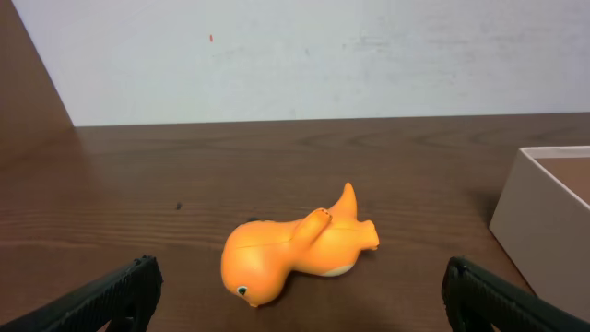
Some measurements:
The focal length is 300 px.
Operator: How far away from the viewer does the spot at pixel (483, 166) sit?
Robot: 0.44 meters
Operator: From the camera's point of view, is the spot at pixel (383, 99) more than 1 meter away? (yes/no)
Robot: No
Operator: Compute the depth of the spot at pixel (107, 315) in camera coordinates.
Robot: 0.07 meters
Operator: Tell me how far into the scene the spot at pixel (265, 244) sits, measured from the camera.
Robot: 0.25 meters
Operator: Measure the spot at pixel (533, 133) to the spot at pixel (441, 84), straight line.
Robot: 0.18 meters
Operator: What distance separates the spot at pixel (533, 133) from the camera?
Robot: 0.51 meters
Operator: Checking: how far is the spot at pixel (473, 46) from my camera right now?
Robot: 0.52 meters
